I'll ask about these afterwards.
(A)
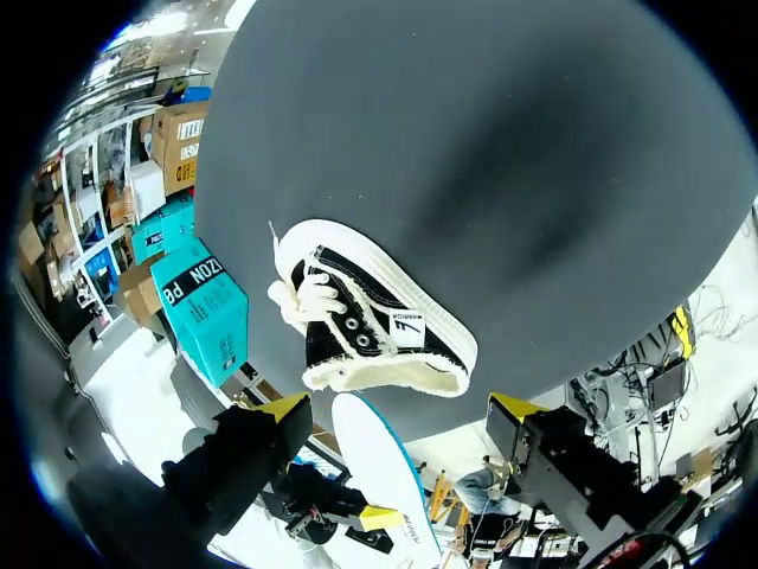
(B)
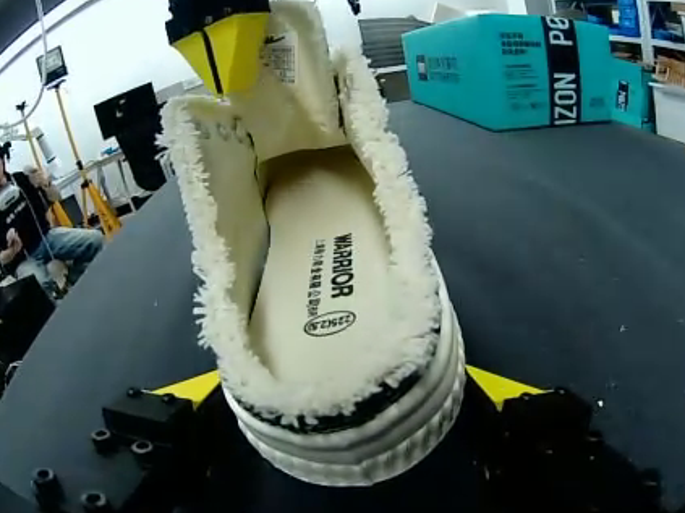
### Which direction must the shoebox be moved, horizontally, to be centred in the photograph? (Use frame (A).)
Right.

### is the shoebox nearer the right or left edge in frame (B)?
Right.

